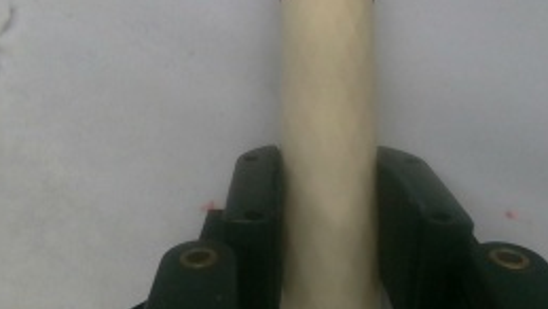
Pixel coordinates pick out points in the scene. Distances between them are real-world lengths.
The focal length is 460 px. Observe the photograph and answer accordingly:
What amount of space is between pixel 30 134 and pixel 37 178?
0.013 meters

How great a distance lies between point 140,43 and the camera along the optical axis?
0.448ft

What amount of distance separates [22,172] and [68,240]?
0.023 metres

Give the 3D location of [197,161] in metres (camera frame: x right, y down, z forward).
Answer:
(-0.020, 0.002, 0.122)

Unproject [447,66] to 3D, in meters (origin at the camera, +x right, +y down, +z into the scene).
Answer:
(0.050, -0.025, 0.131)

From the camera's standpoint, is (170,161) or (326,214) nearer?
(326,214)

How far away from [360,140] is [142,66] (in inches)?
2.87

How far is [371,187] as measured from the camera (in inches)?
3.53

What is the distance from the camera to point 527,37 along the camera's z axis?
0.443ft

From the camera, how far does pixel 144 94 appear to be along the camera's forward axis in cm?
13.0

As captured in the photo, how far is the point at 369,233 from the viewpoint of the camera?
8.7cm

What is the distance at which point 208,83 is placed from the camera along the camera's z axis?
0.131 metres

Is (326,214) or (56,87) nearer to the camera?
(326,214)

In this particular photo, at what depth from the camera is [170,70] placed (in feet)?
0.436

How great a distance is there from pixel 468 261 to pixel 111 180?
3.48 inches

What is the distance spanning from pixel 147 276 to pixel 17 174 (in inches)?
1.77

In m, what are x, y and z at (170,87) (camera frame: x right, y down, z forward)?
(-0.029, -0.019, 0.131)

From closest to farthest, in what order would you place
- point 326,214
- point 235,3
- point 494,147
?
point 326,214, point 494,147, point 235,3

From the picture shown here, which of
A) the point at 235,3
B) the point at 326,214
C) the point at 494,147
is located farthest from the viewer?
the point at 235,3

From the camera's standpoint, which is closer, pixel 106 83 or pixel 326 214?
pixel 326 214

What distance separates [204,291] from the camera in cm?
6.5

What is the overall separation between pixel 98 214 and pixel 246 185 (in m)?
0.050

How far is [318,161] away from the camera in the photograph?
0.291ft
